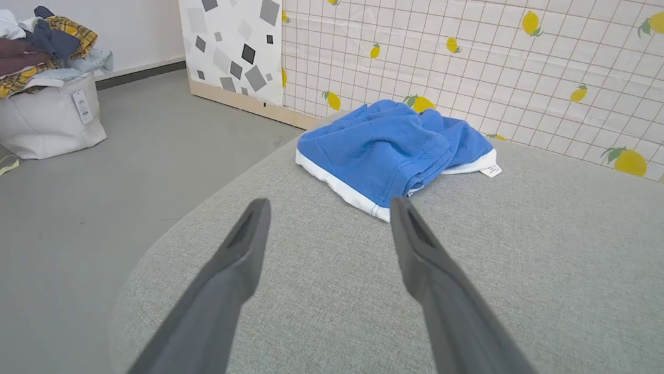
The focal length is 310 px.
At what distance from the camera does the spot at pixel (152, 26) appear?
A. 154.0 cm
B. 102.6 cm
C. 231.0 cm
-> A. 154.0 cm
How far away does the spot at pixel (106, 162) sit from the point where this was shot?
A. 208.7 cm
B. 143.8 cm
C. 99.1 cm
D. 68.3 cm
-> C. 99.1 cm
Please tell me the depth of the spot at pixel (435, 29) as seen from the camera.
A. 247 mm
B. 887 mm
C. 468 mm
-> B. 887 mm
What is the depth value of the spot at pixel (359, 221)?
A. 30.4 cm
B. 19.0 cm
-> A. 30.4 cm
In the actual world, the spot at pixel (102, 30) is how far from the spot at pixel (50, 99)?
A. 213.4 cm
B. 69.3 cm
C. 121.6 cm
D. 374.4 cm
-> B. 69.3 cm
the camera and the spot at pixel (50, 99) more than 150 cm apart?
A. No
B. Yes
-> A. No
